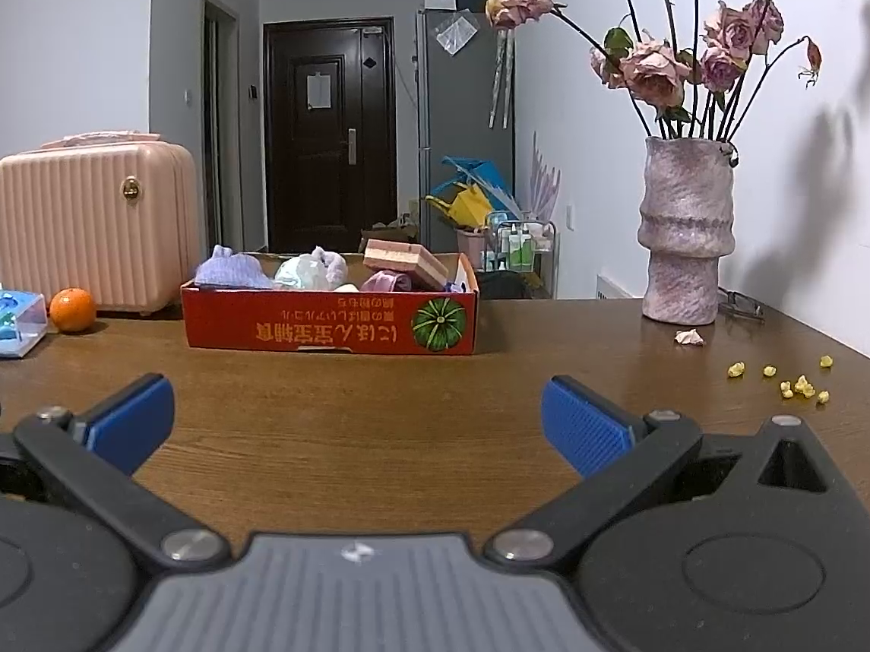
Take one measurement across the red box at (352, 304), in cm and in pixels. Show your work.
True size: about 32.4 cm
Opposite edges: (182, 304), (477, 304)
Size in the image = 477 - 182 = 295 px
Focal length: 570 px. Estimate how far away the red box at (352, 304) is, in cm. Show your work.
Distance = focal length * true size / size in the image = 570 * 32.4 / 295 = 62.6 cm
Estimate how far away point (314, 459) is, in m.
0.390
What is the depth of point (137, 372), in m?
0.547
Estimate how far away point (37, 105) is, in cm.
286.7
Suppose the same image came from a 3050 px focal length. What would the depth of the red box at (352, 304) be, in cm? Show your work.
Distance = focal length * true size / size in the image = 3050 * 32.4 / 295 = 335.0 cm
